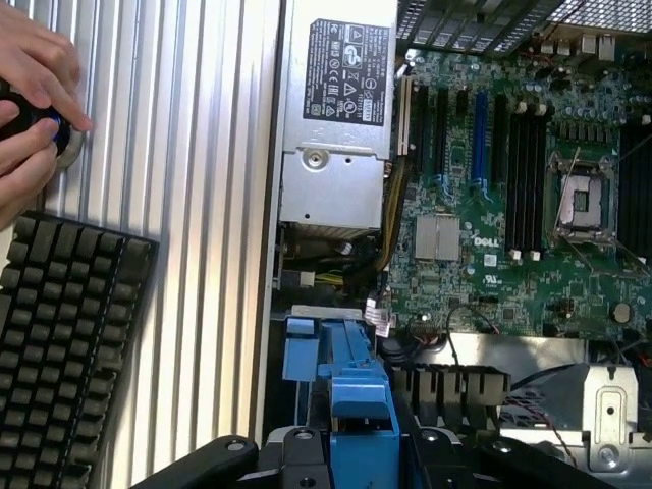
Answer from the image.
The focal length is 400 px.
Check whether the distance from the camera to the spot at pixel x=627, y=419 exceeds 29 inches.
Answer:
nope
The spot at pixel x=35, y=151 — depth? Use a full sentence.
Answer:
The z-distance from the camera to the spot at pixel x=35, y=151 is 13.4 inches.
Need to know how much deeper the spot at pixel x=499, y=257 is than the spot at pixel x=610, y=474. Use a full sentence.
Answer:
From the viewpoint, the spot at pixel x=499, y=257 is farther than the spot at pixel x=610, y=474 by approximately 3.2 inches.
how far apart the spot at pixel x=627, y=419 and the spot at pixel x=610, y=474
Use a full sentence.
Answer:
The actual distance between the spot at pixel x=627, y=419 and the spot at pixel x=610, y=474 is close to 1.8 inches.
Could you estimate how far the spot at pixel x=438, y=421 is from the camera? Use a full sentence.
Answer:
Along the camera's viewing axis, the spot at pixel x=438, y=421 is 12.4 inches out.
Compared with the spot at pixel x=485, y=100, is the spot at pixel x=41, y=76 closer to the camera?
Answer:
yep
